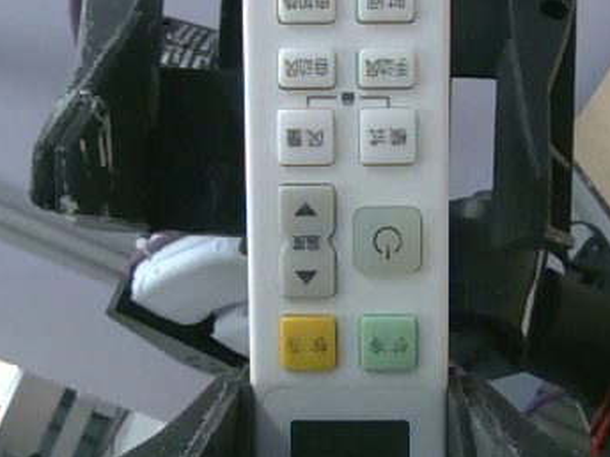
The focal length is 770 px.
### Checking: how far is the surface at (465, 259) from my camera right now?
0.393 metres.

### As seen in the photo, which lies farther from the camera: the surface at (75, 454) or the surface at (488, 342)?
The surface at (75, 454).

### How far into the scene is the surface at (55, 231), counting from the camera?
0.737 metres.

